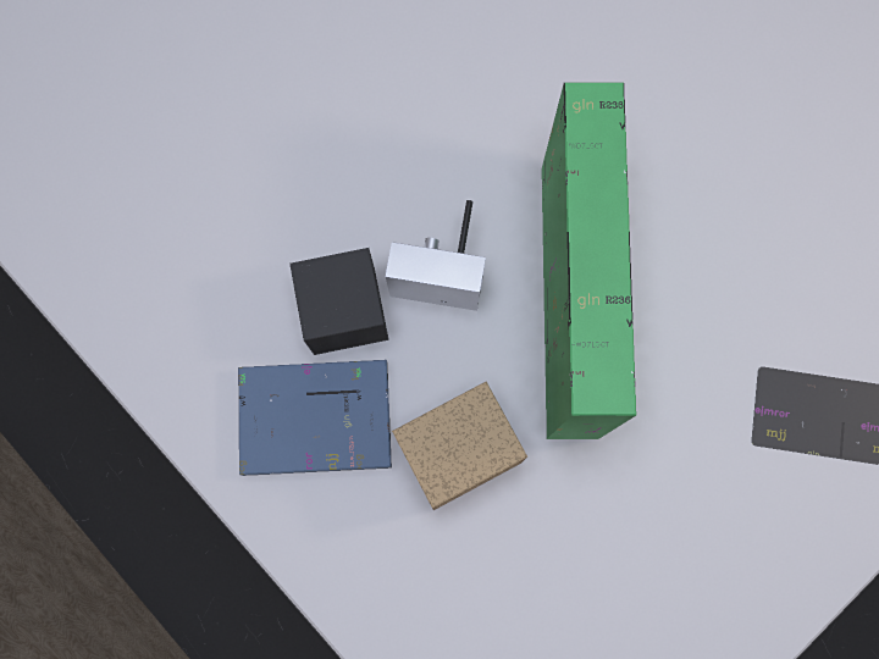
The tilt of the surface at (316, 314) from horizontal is 0°.
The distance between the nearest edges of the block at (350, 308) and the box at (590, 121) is 106 millimeters.
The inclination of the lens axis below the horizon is 78°.
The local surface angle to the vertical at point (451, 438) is 90°.
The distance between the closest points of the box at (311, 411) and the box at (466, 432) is 4 millimeters.
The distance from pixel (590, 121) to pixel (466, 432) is 197 millimeters.
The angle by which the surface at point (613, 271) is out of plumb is 90°.
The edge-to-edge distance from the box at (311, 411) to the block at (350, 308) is 8 millimeters.
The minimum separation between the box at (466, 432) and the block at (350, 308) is 63 millimeters.
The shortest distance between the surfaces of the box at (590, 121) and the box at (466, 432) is 23 millimeters.
